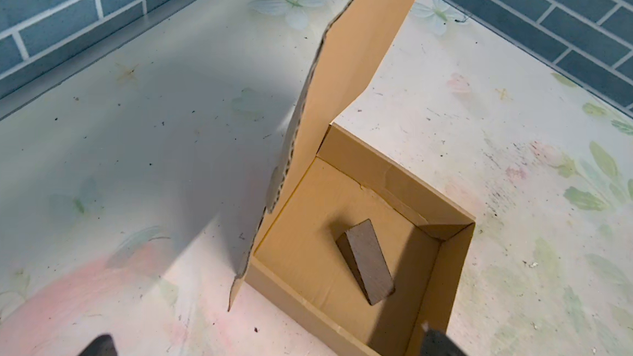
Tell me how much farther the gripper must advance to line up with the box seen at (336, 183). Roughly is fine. 25 centimetres
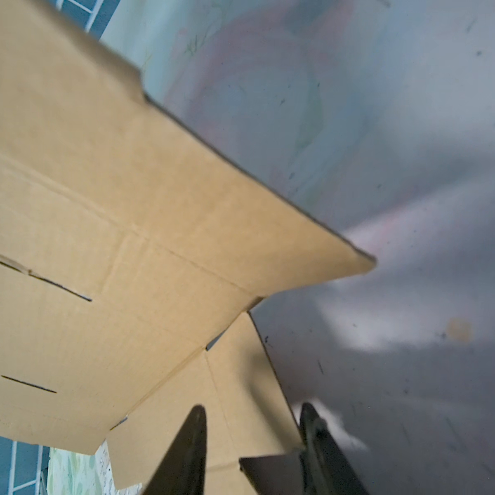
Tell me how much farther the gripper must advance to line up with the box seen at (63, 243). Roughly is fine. 2 centimetres
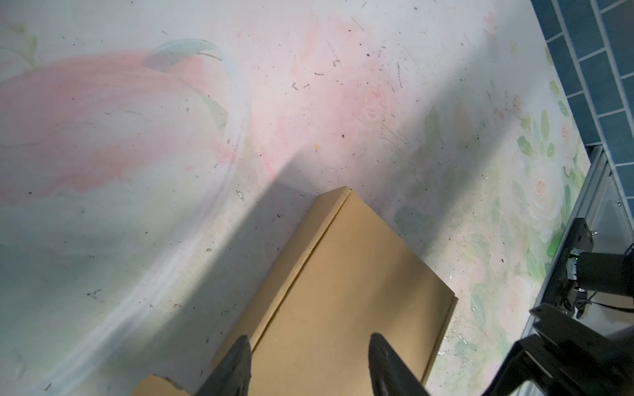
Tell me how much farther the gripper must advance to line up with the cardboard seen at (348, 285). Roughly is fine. 6 centimetres
